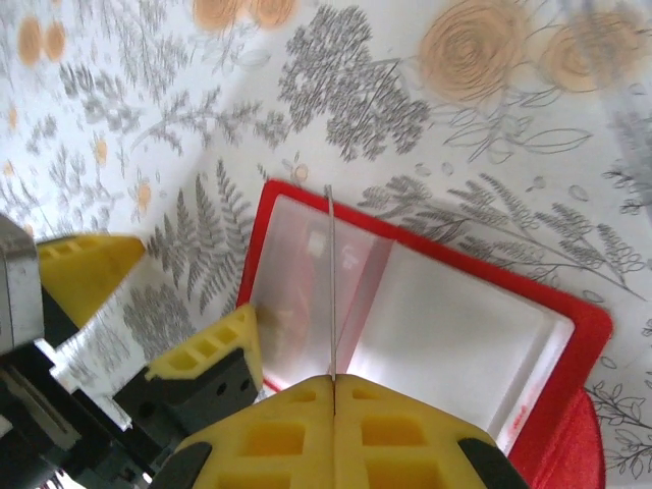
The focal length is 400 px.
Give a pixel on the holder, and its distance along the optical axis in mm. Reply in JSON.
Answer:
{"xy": [571, 326], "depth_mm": 136}

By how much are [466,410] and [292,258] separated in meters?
0.102

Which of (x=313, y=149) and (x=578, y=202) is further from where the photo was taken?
(x=313, y=149)

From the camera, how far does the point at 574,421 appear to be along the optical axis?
0.142 meters

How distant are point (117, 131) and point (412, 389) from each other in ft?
0.825

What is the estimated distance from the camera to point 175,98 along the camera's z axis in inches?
9.50

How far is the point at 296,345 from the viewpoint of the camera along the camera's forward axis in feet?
0.661

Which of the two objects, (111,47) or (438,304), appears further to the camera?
(111,47)

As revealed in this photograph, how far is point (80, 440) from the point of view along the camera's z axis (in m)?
0.156

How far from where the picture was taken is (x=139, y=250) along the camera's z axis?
251 mm

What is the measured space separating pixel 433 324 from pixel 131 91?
0.241 metres

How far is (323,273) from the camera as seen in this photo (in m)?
0.192

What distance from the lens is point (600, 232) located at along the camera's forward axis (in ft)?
0.451

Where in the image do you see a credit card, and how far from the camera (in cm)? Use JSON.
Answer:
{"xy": [332, 284], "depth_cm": 18.3}

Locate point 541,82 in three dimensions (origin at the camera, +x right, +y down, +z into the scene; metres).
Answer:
(0.078, -0.059, 0.144)

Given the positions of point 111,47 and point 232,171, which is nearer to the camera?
point 232,171

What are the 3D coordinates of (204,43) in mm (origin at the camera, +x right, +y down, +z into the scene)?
(-72, -115, 227)

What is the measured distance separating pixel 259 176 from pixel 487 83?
11.8 cm

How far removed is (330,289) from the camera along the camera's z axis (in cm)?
19.1
